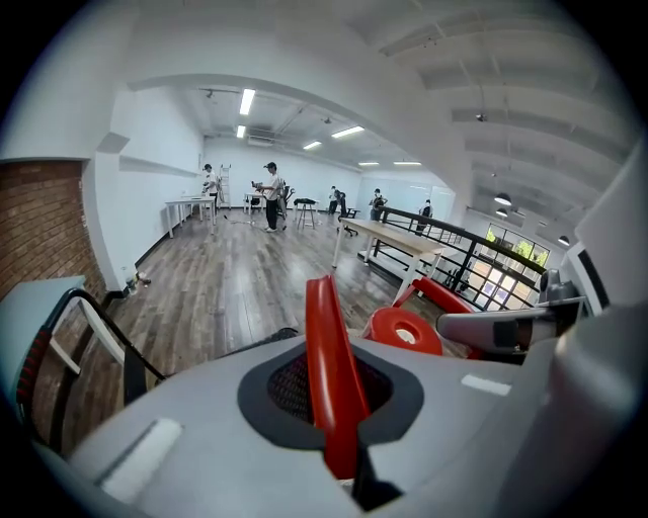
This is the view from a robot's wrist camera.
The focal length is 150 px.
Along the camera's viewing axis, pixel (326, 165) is six hundred twenty-four centimetres out.
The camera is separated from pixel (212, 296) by one hundred twenty-nine centimetres.
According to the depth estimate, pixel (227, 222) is three hundred eighty centimetres from the camera.
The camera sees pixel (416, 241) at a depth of one hundred forty-seven centimetres.
